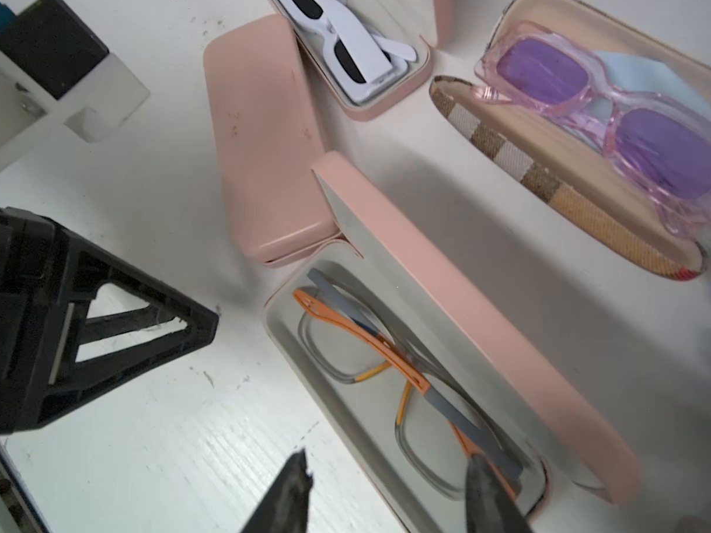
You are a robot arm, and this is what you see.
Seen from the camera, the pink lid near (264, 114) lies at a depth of 25.4cm.
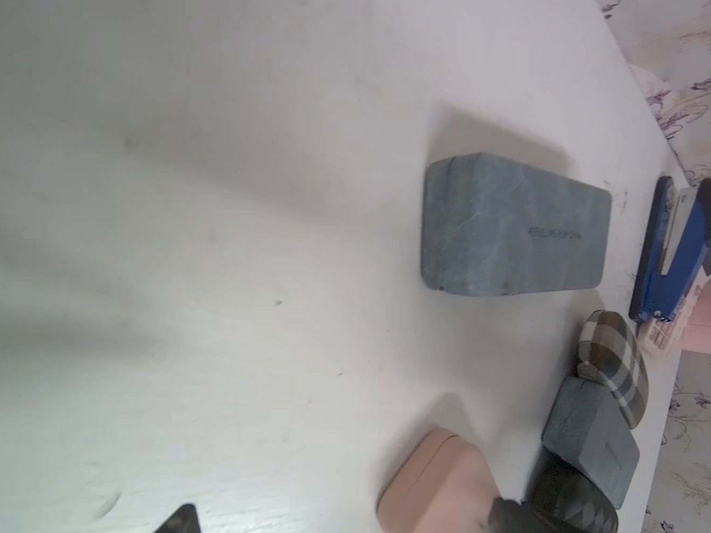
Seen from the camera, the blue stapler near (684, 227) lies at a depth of 38.9cm.
